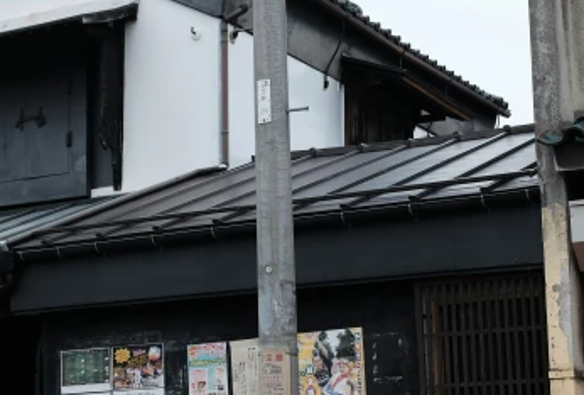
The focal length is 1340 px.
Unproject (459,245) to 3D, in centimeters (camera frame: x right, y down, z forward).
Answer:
(129, 37, 1024)

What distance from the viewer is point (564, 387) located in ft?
31.0

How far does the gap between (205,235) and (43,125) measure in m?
5.88

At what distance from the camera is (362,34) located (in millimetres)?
18214

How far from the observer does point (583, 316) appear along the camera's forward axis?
9.87 metres

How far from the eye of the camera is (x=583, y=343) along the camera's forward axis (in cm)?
978

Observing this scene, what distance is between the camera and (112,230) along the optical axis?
12.4 m

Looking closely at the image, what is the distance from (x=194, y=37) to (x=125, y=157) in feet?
5.42

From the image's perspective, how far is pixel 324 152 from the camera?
14592 millimetres

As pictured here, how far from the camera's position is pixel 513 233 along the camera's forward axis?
10042 millimetres

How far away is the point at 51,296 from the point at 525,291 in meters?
4.56

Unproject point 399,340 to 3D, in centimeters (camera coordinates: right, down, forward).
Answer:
(86, 114, 1068)

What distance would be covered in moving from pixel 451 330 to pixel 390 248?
0.80 meters

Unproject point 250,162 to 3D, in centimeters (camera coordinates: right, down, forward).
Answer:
(-48, -40, 1565)

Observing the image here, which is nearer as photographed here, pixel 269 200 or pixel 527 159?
pixel 269 200

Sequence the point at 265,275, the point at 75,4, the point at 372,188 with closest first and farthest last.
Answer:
the point at 265,275 < the point at 372,188 < the point at 75,4

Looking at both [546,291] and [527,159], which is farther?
[527,159]

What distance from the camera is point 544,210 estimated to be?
9782 mm

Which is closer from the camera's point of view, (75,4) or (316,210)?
(316,210)

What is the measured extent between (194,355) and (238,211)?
4.29ft

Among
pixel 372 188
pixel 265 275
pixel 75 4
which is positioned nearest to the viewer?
pixel 265 275

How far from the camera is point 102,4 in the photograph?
16314mm

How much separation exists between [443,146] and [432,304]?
3370mm
